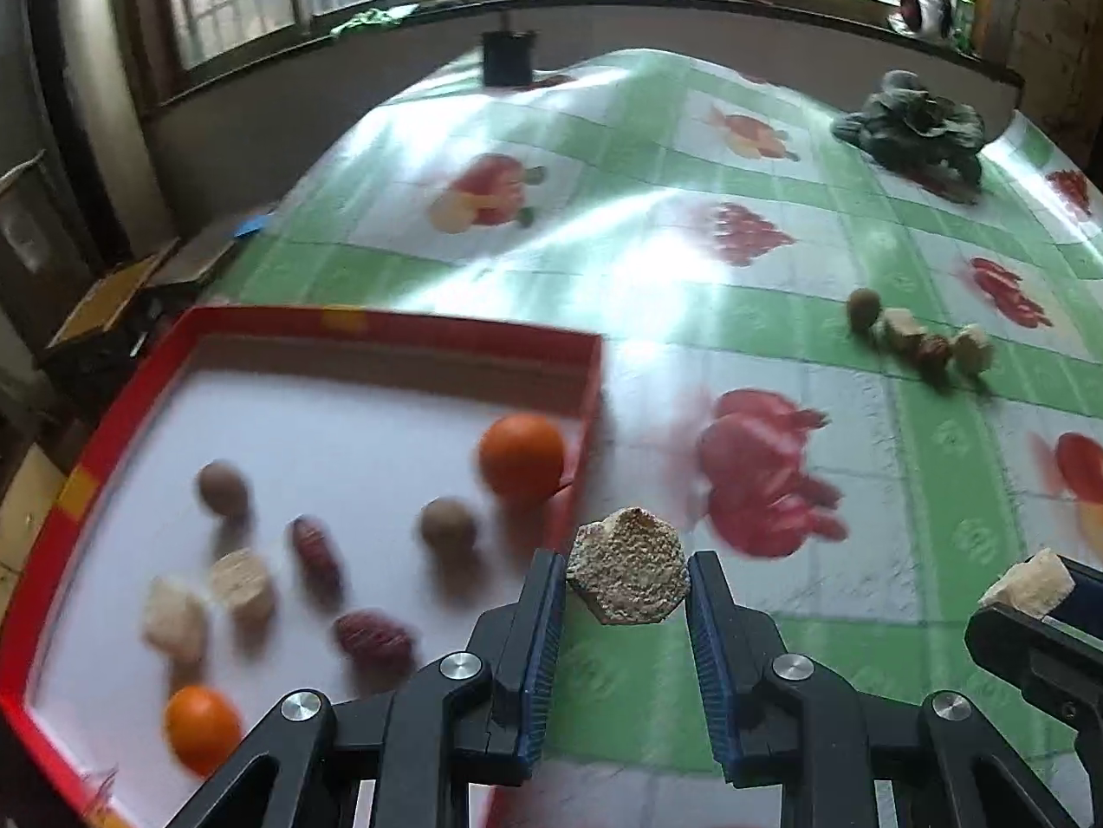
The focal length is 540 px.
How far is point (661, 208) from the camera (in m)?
0.362
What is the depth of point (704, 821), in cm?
13.3
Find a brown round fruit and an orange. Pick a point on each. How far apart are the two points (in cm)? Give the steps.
Brown round fruit: pixel (222, 487), depth ≈ 17.2 cm
Orange: pixel (521, 452), depth ≈ 18.4 cm
Offset in the image plane ≈ 12.9 cm
Depth offset = 18.4 - 17.2 = 1.2 cm
Total distance = √(offset in the image plane² + depth offset²) = √(12.9² + 1.2²) = 13.0 cm
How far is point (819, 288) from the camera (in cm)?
30.2
